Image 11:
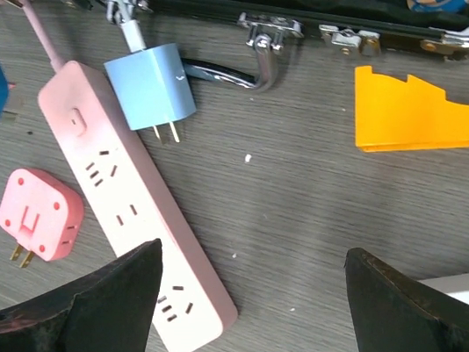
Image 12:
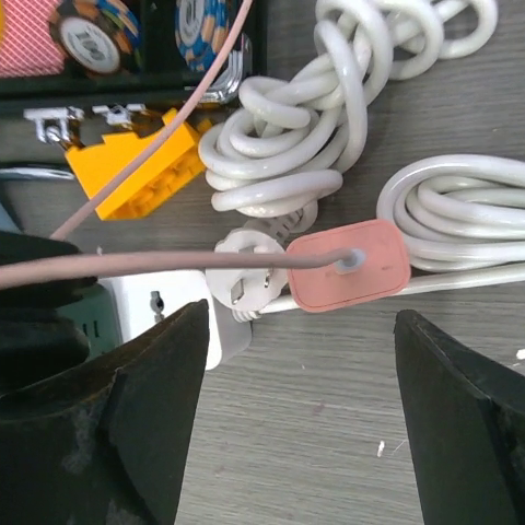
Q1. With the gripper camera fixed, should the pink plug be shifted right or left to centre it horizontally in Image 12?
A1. left

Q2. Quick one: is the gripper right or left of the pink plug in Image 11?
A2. right

